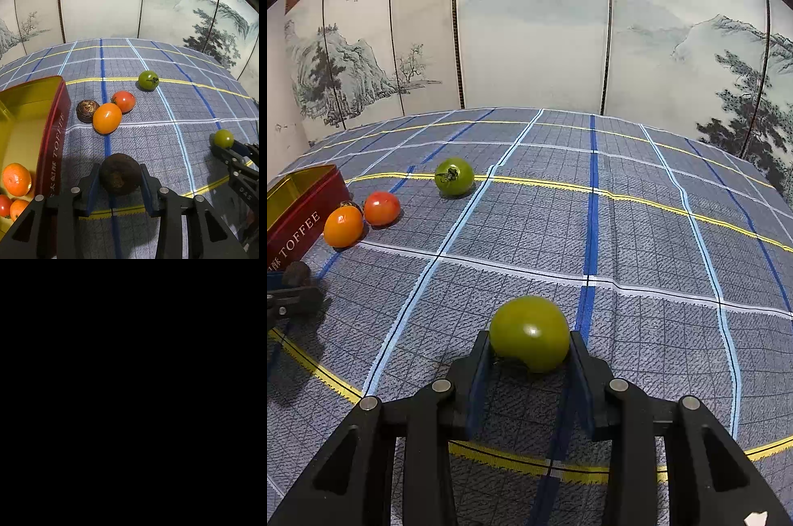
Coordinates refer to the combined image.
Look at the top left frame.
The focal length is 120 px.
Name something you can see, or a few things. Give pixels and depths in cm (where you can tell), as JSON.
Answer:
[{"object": "dark brown round fruit", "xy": [120, 173], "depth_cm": 10.2}, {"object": "orange tomato", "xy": [107, 118], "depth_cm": 14.0}, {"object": "small red tomato", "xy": [3, 205]}]

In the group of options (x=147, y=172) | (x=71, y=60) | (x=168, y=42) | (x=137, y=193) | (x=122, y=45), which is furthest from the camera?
(x=168, y=42)

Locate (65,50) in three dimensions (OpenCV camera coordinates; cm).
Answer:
(-21.2, -28.0, 31.8)

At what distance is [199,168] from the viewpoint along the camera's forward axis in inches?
5.79

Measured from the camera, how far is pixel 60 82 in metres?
0.14

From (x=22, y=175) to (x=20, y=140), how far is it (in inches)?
3.06

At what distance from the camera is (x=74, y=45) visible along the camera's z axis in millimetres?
345

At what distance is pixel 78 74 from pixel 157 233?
30.5 centimetres

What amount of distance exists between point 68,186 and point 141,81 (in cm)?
19.4

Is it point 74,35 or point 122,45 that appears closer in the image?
point 122,45

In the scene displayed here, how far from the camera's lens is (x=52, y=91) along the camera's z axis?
0.16m

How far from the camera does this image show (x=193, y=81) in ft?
0.89

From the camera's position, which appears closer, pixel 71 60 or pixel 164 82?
pixel 164 82

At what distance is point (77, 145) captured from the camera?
5.56 inches

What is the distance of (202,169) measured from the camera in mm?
147

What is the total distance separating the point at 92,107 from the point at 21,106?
0.528 ft

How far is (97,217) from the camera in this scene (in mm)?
101

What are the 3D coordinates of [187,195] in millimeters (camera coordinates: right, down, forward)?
(76, 81, 126)
